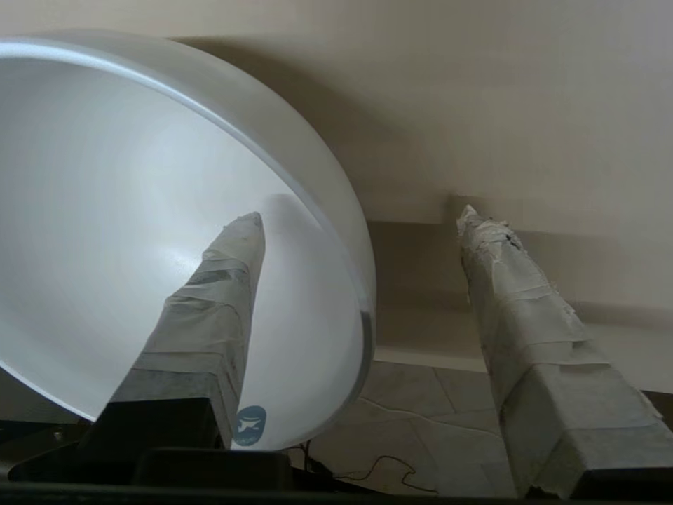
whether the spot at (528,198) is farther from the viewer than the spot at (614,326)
Nope

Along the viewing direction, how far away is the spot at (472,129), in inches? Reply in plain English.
Roughly 5.3 inches.

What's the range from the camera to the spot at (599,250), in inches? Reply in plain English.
5.8 inches.

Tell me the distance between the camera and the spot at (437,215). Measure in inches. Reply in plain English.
Depth: 6.1 inches.

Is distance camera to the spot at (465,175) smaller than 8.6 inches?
Yep

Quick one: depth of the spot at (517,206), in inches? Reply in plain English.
It's roughly 5.7 inches from the lens.

